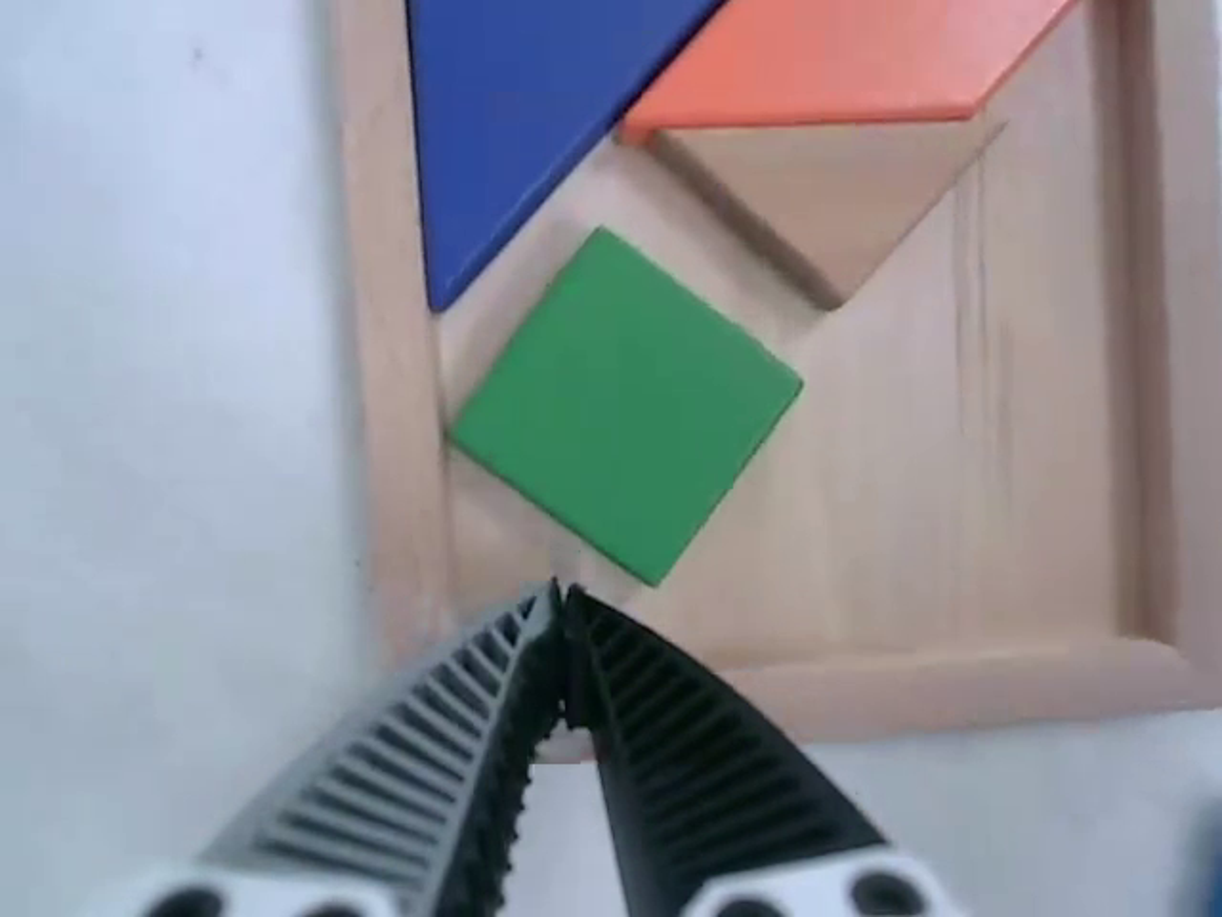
how wide the green square is?
(1) 1.4 in
(2) 3.1 in
Answer:
(1)
Guess how far the large blue triangle near (520, 81) is from the lens.
(1) 4.5 in
(2) 2.3 in
(3) 16.5 in
(4) 8.6 in
Answer:
(1)
What is the distance between the camera and the green square?
(1) 3.3 in
(2) 6.5 in
(3) 2.3 in
(4) 4.6 in
Answer:
(4)
